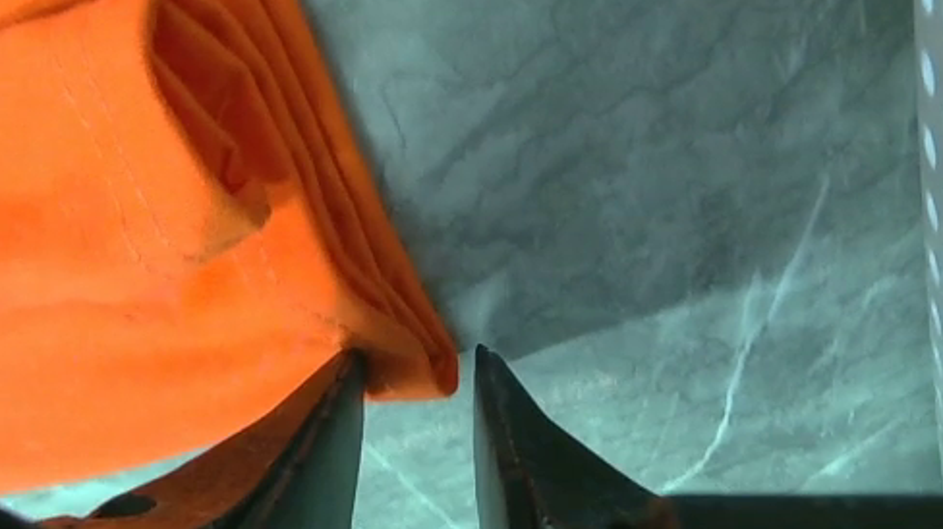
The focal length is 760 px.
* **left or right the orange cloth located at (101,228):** left
